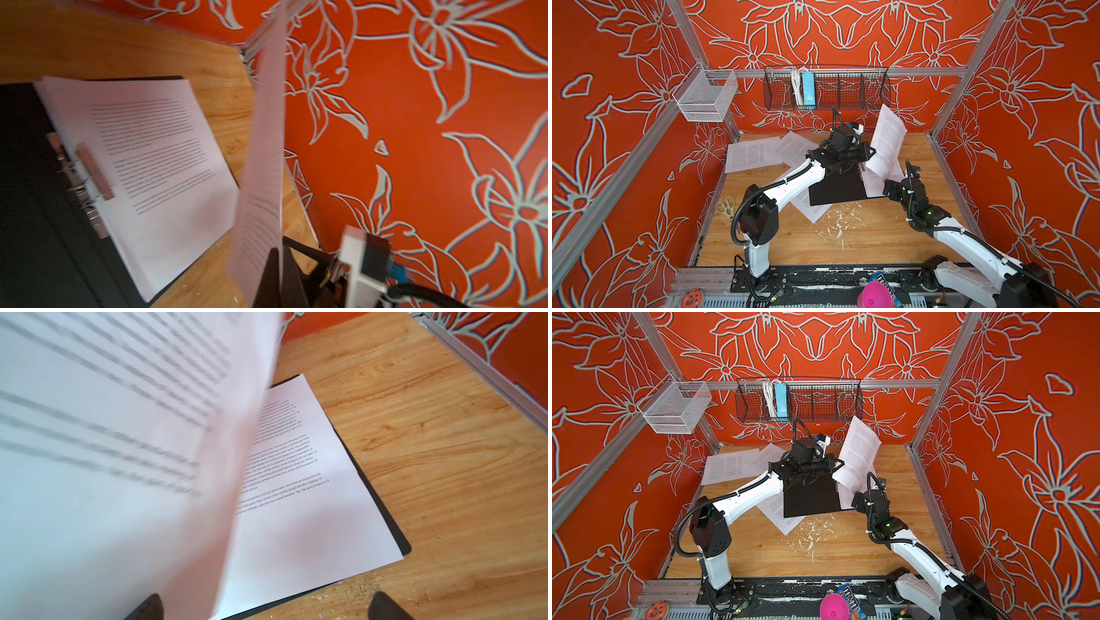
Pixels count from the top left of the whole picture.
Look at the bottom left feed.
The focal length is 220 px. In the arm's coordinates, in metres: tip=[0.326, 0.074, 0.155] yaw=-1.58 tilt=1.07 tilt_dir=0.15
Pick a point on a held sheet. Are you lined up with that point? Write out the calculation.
Held sheet: pixel (98, 425)
Where the gripper would land if lowered vertically: (304, 618)
Offset right in the picture ≈ -0.049 m
Offset up in the picture ≈ 0.054 m
Picture right, in the arm's axes = (cos(yaw), sin(yaw)) = (cos(-1.58), sin(-1.58)) = (-0.009, -1.000)
Picture up, in the arm's axes = (-sin(yaw), cos(yaw)) = (1.000, -0.009)
Move = offset right × picture right + offset up × picture up = -0.049 × (-0.009, -1.000) + 0.054 × (1.000, -0.009) = (0.054, 0.049) m
Target = tip + move = (0.326, 0.074) + (0.054, 0.049) = (0.380, 0.123) m
Distance to move = √(0.054² + 0.049²) = 0.073 m
Lined up (within 0.02 m)? 0.073 ≥ 0.02, so no
